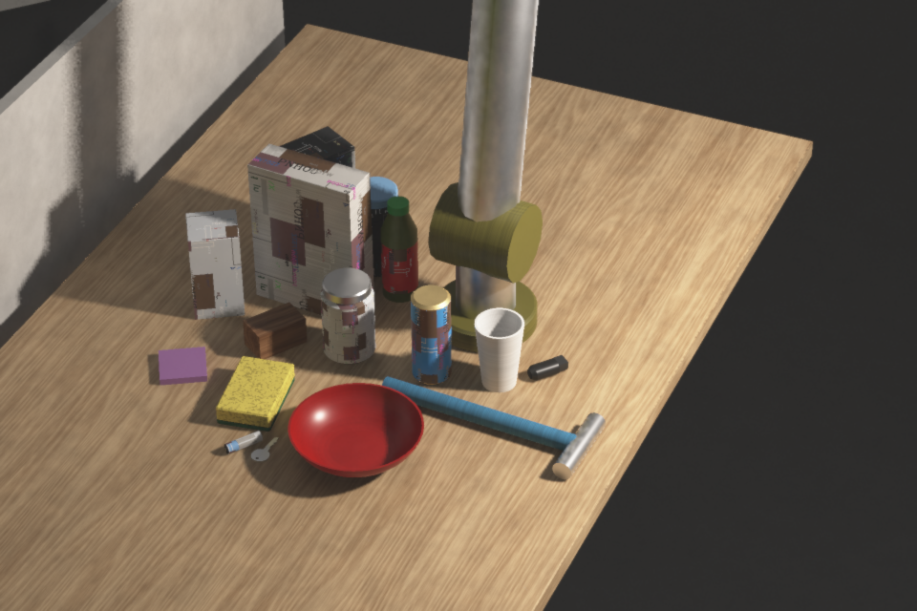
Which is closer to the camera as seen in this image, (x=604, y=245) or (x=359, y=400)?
(x=359, y=400)

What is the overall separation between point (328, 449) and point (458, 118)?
79.9cm

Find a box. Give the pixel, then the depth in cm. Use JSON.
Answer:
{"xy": [215, 263], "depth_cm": 338.3}

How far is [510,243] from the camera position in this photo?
3.264m

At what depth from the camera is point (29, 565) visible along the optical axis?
3.051 m

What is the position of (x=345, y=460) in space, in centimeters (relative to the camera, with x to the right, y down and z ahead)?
(-14.6, 20.0, 319.5)

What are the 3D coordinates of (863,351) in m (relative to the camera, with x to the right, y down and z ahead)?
(0.771, 0.088, 4.724)

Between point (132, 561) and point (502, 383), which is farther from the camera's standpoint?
point (502, 383)

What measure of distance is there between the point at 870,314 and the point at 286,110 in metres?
1.473

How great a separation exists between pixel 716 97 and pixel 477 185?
2.257 metres

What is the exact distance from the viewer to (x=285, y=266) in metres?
3.422

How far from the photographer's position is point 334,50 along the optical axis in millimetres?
3993

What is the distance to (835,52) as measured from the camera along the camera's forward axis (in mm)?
5572

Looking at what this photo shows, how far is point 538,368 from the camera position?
3.317 meters

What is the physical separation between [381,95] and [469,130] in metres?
0.672

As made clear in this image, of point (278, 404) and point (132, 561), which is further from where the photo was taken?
point (278, 404)

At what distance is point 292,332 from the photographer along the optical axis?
3.371 metres

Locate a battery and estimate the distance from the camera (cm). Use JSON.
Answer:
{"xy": [243, 442], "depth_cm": 321.3}

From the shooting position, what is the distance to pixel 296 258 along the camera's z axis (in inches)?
133.94
